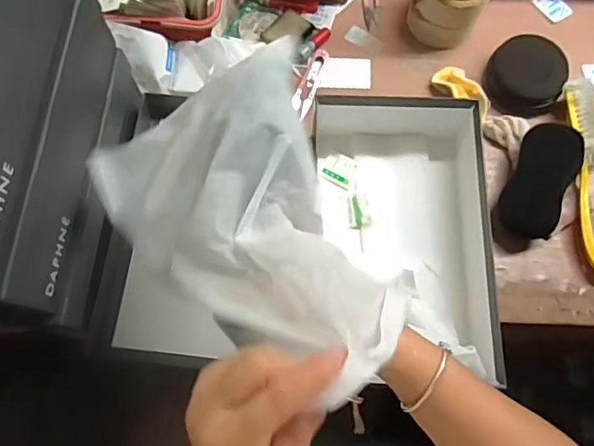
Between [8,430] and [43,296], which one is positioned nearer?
[43,296]

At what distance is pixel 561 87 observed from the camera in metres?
0.61

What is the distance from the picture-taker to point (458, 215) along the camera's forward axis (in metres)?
0.61

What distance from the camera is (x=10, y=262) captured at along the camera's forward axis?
40.1 cm

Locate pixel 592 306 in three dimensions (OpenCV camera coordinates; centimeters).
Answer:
(32.7, 9.2, 57.7)

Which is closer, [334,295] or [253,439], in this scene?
[253,439]

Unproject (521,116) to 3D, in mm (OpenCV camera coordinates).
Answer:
(278, -132, 648)

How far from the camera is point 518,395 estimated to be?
1266 mm

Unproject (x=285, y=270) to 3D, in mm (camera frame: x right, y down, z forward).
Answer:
(-7, 29, 323)

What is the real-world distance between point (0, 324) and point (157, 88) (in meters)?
0.36

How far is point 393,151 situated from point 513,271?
19.3 cm

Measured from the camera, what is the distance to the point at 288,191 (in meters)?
0.39

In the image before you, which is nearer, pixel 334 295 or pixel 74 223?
pixel 334 295

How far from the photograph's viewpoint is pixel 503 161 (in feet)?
2.07

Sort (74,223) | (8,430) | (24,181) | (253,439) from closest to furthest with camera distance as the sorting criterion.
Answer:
(253,439)
(24,181)
(74,223)
(8,430)

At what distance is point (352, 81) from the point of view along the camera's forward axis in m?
0.66

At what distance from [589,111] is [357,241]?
0.30 m

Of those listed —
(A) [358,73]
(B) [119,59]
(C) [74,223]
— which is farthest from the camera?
(A) [358,73]

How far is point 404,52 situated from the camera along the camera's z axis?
0.67 metres

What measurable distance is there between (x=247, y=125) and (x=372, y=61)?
0.35 metres

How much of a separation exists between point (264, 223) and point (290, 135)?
0.07 meters

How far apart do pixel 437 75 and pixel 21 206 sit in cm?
48.7

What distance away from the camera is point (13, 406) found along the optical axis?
1.25 m
